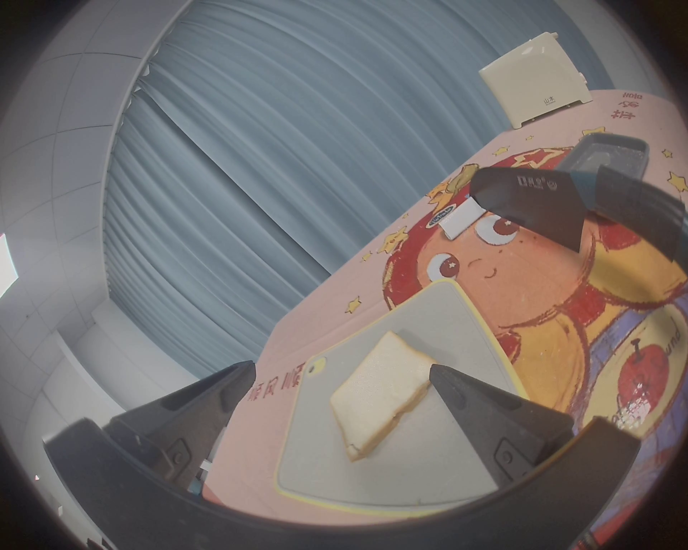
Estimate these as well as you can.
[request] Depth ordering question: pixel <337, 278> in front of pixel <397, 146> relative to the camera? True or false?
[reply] True
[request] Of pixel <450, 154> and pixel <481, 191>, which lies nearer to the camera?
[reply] pixel <481, 191>
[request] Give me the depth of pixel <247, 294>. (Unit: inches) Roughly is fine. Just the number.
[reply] 51
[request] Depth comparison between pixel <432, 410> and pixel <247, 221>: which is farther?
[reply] pixel <247, 221>
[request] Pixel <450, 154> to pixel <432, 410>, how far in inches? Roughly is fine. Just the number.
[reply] 41
